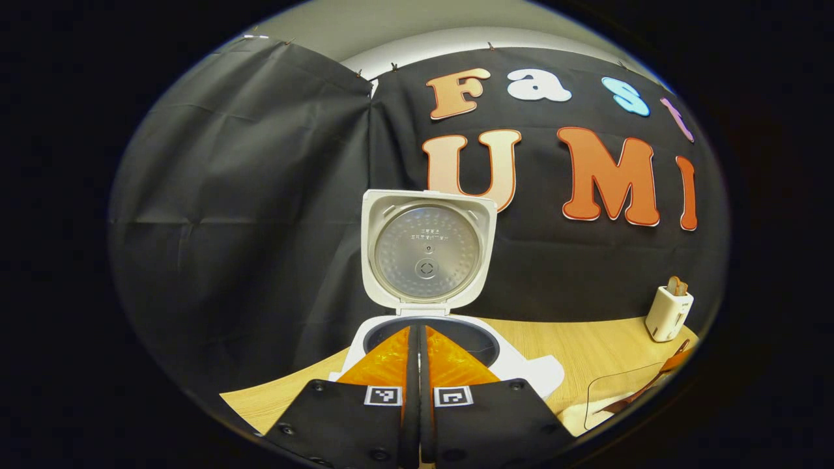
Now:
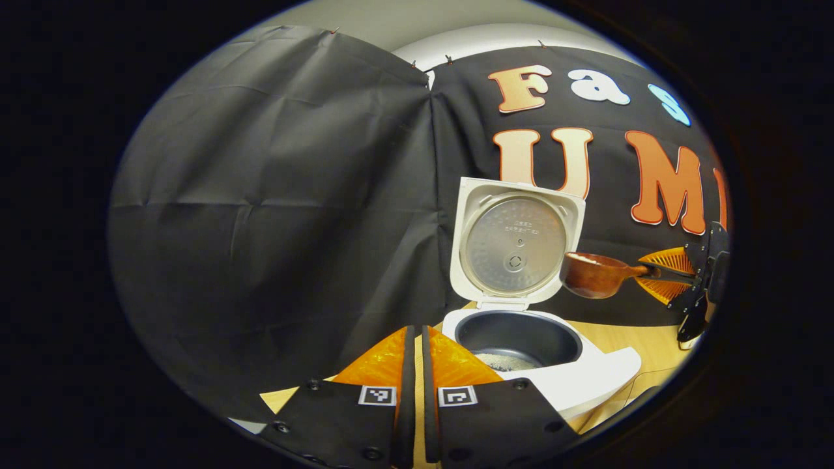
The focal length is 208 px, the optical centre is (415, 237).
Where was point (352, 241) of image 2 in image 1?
[287, 254]
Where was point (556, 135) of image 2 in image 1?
[483, 138]
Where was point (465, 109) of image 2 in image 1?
[400, 118]
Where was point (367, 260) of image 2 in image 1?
[302, 272]
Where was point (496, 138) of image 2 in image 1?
[425, 145]
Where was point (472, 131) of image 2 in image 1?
[404, 140]
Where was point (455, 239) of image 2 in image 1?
[363, 250]
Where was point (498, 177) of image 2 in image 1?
[421, 185]
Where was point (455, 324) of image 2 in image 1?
[365, 332]
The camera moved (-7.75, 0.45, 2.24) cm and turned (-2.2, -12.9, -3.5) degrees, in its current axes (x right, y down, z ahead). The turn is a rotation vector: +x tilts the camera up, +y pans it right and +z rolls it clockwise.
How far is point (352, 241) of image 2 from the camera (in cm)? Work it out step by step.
Match in image 1: (287, 254)
Lens distortion: too large to triangulate
Depth by eye ≈ 64.2 cm
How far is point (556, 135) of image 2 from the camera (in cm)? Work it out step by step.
Match in image 1: (483, 138)
Lens distortion: too large to triangulate
Depth by eye ≈ 45.4 cm
